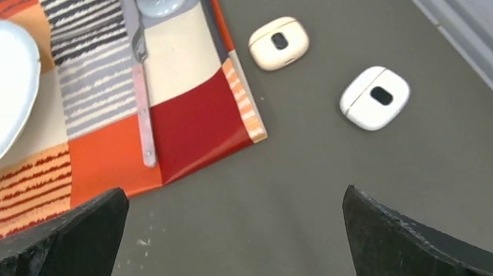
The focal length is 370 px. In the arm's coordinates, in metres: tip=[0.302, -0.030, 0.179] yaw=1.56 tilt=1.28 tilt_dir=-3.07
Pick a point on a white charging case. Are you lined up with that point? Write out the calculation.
White charging case: at (279, 41)
Spot straight below the gripper: (288, 248)
Error right in the image: about 0.004 m
Error up in the image: about 0.180 m
Image right, in the arm's axes = (cos(yaw), sin(yaw)) = (cos(1.56), sin(1.56)) = (0.011, 1.000)
Image up, in the arm's axes = (-sin(yaw), cos(yaw)) = (-1.000, 0.011)
Move = error right * image right + error up * image up = 0.004 * (0.011, 1.000) + 0.180 * (-1.000, 0.011) = (-0.180, 0.006) m
Target = tip + move = (0.302, -0.030) + (-0.180, 0.006) = (0.122, -0.024) m
Distance to move = sqrt((-0.180)^2 + 0.006^2) = 0.180 m
Lined up (within 0.02 m)? 0.180 >= 0.02, so no
